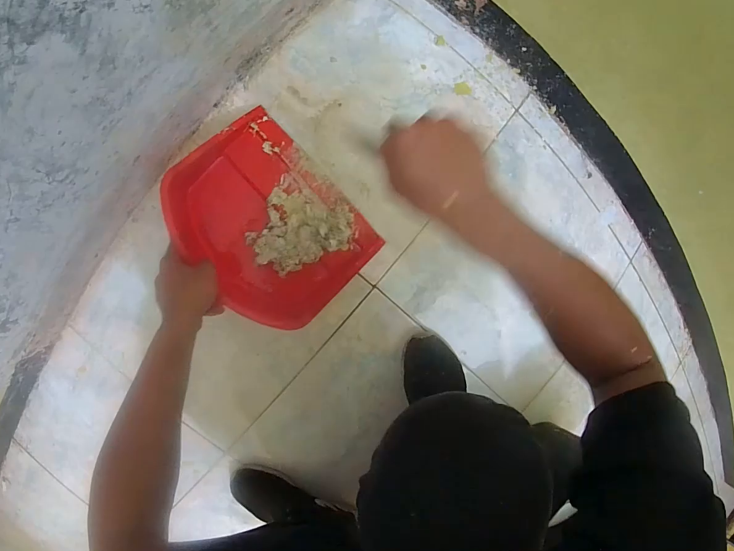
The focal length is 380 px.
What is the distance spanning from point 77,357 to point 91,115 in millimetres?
479

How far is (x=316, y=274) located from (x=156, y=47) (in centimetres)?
37.0

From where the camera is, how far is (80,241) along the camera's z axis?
42.2 centimetres

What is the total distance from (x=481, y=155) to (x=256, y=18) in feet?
1.159

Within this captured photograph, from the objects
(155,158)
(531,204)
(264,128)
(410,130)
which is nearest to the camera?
(410,130)

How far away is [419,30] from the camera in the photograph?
53.8 centimetres

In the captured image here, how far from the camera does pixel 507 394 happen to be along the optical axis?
25.78 inches

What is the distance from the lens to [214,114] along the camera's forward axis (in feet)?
1.675

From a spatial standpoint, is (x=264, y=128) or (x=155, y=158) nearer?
(x=155, y=158)

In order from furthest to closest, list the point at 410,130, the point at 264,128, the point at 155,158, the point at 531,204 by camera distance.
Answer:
1. the point at 531,204
2. the point at 264,128
3. the point at 155,158
4. the point at 410,130

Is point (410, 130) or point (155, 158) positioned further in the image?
point (155, 158)

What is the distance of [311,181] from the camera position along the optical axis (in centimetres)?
53.9

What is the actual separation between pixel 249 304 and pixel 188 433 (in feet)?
1.021

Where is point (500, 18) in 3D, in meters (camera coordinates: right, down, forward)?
(0.229, -0.406, 0.477)

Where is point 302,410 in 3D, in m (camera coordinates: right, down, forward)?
(-0.104, 0.226, 0.598)

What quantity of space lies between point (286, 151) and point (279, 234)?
0.408ft

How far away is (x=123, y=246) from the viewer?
1.702ft

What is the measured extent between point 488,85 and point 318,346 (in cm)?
52.9

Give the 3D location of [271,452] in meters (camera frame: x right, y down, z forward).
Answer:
(-0.160, 0.309, 0.597)

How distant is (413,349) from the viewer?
0.585m

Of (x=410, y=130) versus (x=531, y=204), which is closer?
(x=410, y=130)

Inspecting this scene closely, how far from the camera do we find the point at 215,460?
0.593 metres

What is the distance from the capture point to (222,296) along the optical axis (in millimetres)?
483
